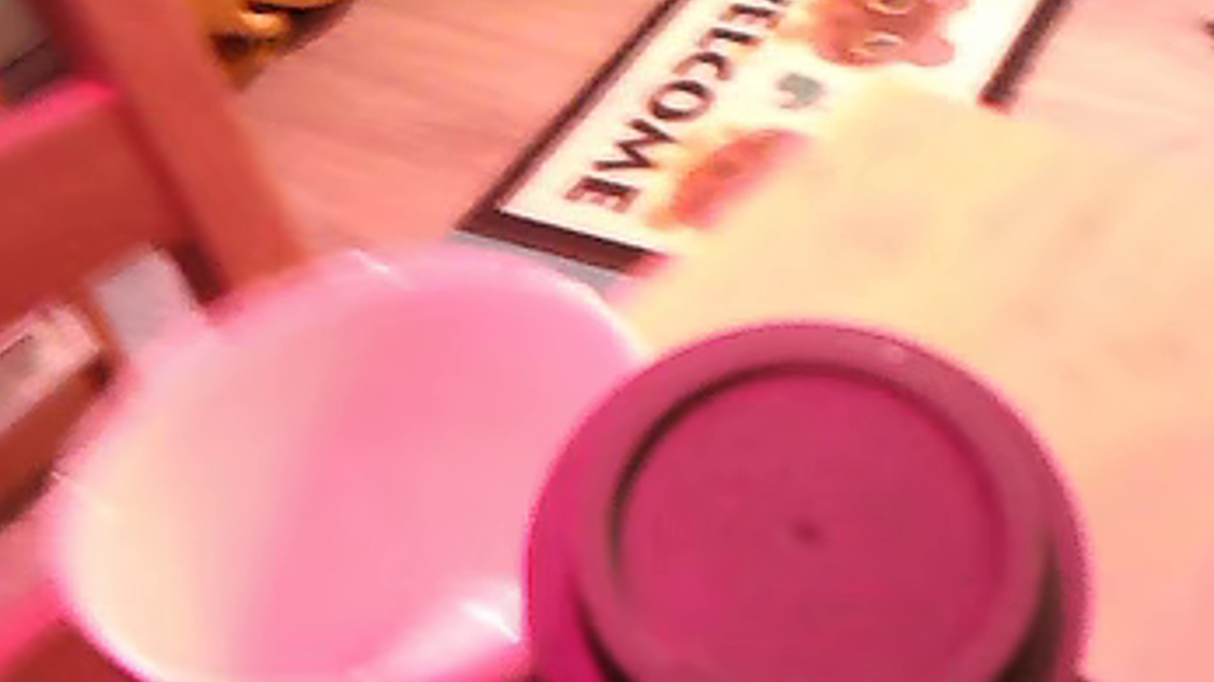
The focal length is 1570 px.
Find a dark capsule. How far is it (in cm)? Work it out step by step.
Position in the image: (802, 578)
Opposite edges: (526, 594), (1086, 594)
Size in the image = 1086 - 526 = 560 px
Actual size ~ 3.5 cm
Distance = focal length * actual size / size in the image = 1570 * 3.5 / 560 = 9.8 cm
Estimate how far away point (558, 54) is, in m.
1.753
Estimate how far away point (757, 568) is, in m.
0.097
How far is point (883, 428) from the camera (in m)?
0.103
